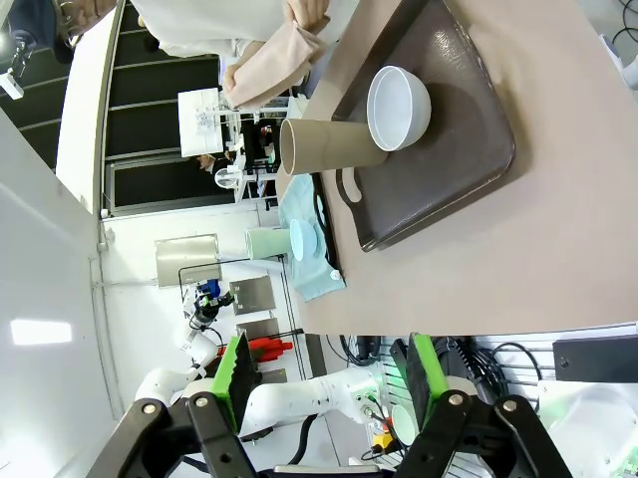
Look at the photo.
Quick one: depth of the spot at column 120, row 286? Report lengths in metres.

3.621 metres

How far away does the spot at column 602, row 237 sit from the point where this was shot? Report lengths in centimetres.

24.8 centimetres

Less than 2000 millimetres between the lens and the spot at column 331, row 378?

yes

